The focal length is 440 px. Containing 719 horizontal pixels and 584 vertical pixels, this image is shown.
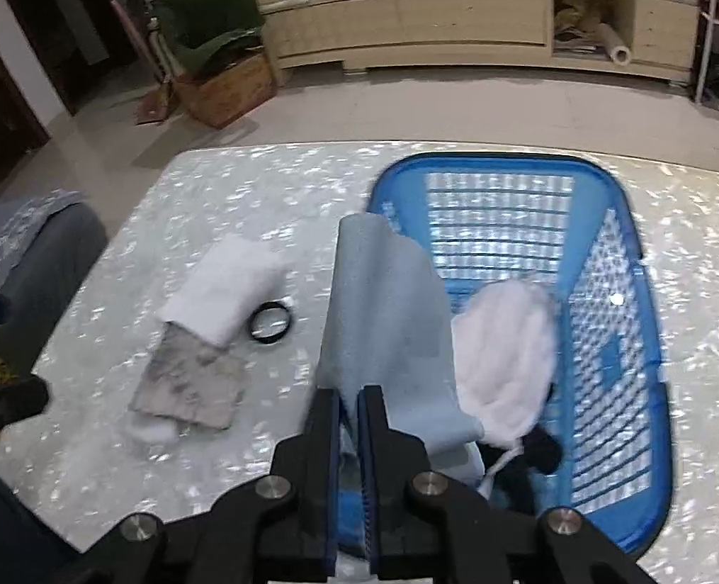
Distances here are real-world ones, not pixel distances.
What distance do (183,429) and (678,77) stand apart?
188.4 centimetres

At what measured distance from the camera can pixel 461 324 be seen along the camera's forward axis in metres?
0.26

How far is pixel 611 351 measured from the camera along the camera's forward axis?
24.7 cm

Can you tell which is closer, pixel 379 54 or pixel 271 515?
pixel 271 515

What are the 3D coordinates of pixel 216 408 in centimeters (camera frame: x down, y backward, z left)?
(10.1, -35.1, 12.3)

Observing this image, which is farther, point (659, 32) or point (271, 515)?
point (659, 32)

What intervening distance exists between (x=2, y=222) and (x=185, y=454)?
2.776 feet

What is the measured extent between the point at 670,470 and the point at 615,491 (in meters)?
0.05

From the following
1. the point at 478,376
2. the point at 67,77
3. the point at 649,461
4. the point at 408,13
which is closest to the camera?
the point at 649,461

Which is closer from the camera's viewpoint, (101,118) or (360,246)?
(360,246)

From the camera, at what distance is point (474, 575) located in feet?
0.18

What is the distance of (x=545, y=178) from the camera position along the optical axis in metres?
0.29

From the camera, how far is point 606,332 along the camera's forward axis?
260 mm

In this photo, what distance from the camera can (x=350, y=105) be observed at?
147.8cm

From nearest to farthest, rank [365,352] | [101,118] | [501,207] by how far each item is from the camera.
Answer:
[365,352] < [501,207] < [101,118]

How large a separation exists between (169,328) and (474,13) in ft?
4.86

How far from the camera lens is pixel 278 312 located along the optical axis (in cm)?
41.7

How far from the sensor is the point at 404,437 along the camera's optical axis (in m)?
0.10

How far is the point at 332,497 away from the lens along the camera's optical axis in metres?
0.08

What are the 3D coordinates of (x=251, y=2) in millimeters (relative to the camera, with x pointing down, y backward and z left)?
(-973, -1194, 355)

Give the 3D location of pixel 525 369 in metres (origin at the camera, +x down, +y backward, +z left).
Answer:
(0.048, -0.253, -0.103)

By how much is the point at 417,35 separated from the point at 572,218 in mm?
1421

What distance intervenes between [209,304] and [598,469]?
353mm
